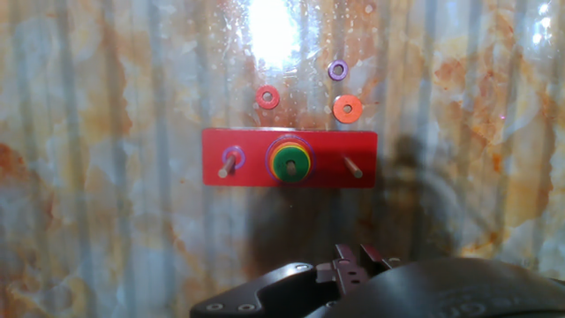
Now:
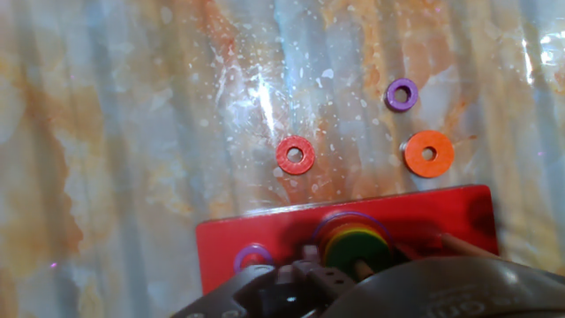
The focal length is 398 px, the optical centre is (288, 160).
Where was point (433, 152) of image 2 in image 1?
[351, 108]
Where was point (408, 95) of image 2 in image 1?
[342, 71]
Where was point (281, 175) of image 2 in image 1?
[257, 107]
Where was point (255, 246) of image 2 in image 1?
[236, 147]
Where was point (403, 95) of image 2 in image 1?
[340, 70]
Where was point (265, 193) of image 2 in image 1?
[246, 117]
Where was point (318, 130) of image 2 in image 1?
[284, 83]
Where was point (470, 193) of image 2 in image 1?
[366, 136]
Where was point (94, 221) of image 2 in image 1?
[140, 116]
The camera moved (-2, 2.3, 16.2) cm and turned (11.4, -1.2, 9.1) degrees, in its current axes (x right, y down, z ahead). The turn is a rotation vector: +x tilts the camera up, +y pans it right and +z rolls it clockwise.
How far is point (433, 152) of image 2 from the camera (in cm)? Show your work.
Match in image 1: (351, 108)
Lens distortion: small
Without the rotation = (351, 108) rotated by (-11.4, 1.2, -9.1) degrees = (356, 177)
Disparity in x = 356 - 433 = -77 px
Pixels from centre = 356 - 288 = 68 px
Depth = (focal length × move right - pixels from centre × move ahead) / disparity = (398 × (-2) - 68 × 16.2) / (-77) = (-796 - 1101.6) / (-77) = -1897.6 / (-77) = 24.6 cm
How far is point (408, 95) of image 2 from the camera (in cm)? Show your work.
Match in image 1: (342, 71)
Lens distortion: small
Without the rotation = (342, 71) rotated by (-11.4, 1.2, -9.1) degrees = (341, 143)
Disparity in x = 341 - 408 = -67 px
Pixels from centre = 341 - 288 = 53 px
Depth = (focal length × move right - pixels from centre × move ahead) / disparity = (398 × (-2) - 53 × 16.2) / (-67) = (-796 - 858.6) / (-67) = -1654.6 / (-67) = 24.7 cm
